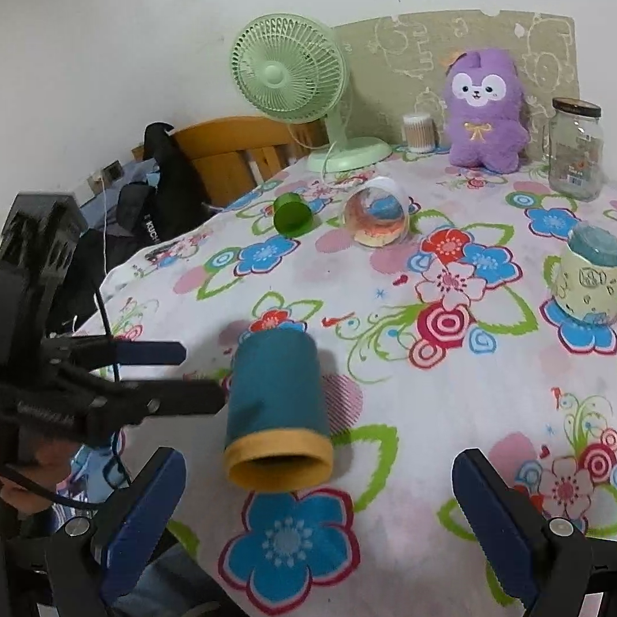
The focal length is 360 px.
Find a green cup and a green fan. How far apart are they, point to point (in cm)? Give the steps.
Green cup: pixel (292, 215), depth ≈ 44.9 cm
Green fan: pixel (298, 82), depth ≈ 44.4 cm
Gap across the image ≈ 24.8 cm
Depth gap = 44.9 - 44.4 = 0.5 cm
Straight-line distance = √(gap across the image² + depth gap²) = √(24.8² + 0.5²) = 24.8 cm
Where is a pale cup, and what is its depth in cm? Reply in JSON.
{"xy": [588, 278], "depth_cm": 20.9}
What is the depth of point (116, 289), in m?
0.680
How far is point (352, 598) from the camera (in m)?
0.167
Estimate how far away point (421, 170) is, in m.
0.514
